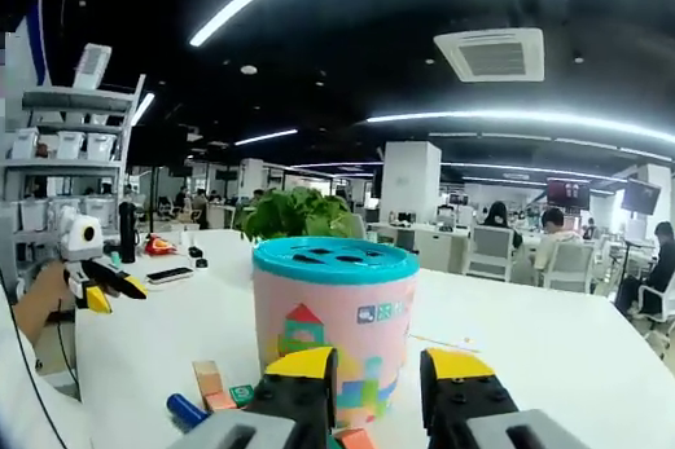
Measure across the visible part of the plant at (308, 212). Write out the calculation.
True size ≈ 30.8 cm
Edges: (248, 215), (349, 211)
Size in pixels = √((349 − 248)² + (215 − 211)²) = 101 px
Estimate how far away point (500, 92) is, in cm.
289.4
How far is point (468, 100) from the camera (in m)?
3.330
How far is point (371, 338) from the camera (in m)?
0.255
